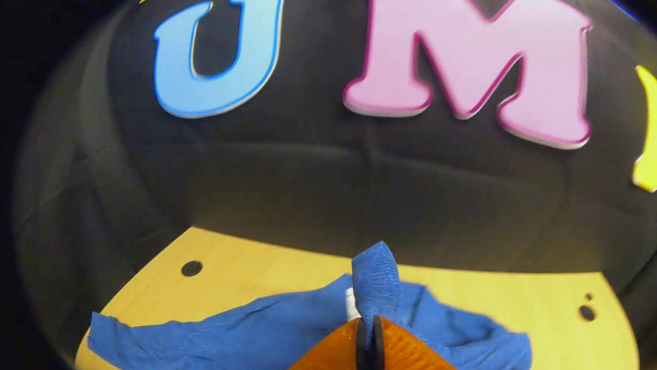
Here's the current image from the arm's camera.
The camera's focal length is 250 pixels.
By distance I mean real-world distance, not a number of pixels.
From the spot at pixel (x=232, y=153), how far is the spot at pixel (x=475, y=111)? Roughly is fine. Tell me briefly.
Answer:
Estimated: 40 centimeters.
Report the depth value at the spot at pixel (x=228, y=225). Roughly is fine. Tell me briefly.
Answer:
53 centimeters, roughly.
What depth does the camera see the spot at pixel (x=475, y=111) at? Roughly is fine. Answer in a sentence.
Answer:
That's 28 centimeters.
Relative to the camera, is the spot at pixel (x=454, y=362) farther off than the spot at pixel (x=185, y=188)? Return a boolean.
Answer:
False
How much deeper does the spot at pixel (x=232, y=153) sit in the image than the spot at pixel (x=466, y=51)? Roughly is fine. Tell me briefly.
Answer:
Roughly 18 centimeters farther from the camera.
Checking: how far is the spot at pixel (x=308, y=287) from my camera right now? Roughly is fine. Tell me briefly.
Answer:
Maybe 41 centimeters.
